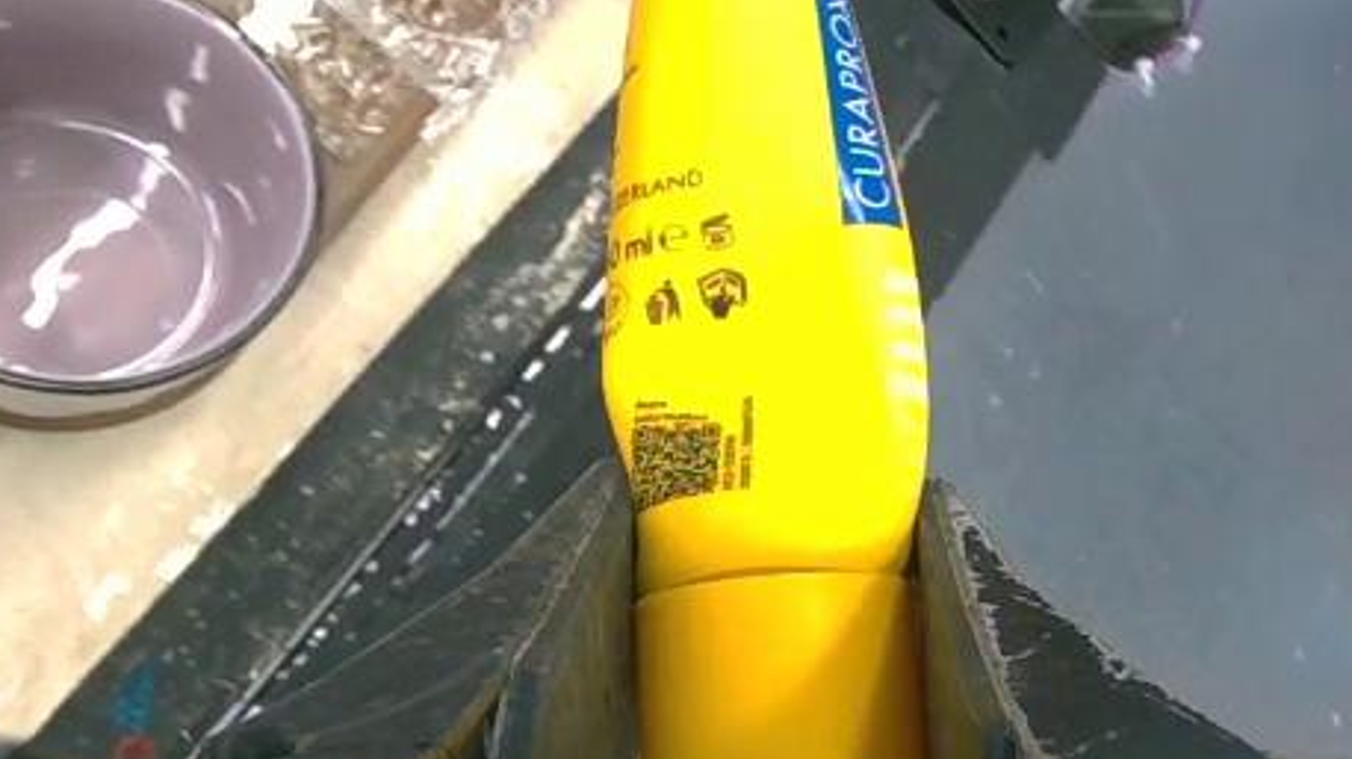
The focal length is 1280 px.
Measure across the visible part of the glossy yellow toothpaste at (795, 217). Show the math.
Real size ≈ 3.3 cm
Opposite edges: (613, 231), (901, 209)
Apparent size = √((901 − 613)² + (231 − 209)²) = 289 px
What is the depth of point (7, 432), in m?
0.335
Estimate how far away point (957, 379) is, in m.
0.518
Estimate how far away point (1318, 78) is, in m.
0.703
